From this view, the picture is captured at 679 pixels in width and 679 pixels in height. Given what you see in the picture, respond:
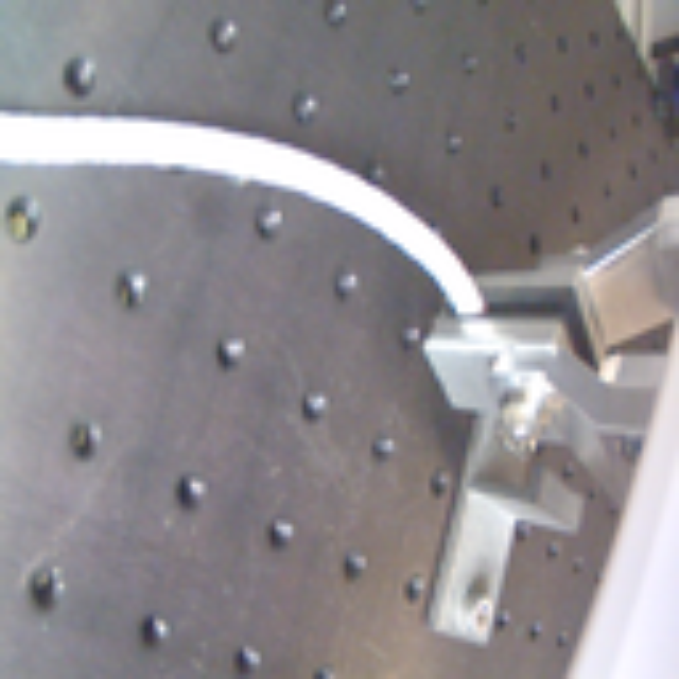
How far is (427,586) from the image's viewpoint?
0.165 meters

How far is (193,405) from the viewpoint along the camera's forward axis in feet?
0.401

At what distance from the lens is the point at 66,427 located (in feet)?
0.346

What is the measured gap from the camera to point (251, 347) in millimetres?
131

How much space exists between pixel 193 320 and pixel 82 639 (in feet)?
0.189

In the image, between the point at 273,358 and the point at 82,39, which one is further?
the point at 273,358

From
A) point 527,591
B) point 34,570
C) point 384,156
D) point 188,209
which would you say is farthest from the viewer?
point 527,591

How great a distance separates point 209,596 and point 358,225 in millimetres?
81

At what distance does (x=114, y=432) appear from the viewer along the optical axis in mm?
111

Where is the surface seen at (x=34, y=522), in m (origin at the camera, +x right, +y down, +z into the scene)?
(-0.060, 0.027, 0.101)

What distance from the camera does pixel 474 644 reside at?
180 mm

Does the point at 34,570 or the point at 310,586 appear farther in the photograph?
the point at 310,586

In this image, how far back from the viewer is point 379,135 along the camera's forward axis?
0.154m

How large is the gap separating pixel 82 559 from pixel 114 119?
7.0cm

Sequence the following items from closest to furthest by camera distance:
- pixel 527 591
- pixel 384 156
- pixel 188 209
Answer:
pixel 188 209 < pixel 384 156 < pixel 527 591

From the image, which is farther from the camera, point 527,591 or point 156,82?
point 527,591

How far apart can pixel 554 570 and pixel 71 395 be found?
186 mm

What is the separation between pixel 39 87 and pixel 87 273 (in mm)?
31

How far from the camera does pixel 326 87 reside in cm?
14.3

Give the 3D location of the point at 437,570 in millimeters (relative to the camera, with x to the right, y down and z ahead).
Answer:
(31, 53, 168)

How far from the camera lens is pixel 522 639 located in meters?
0.198

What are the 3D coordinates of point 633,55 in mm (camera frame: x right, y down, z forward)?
(161, -117, 264)
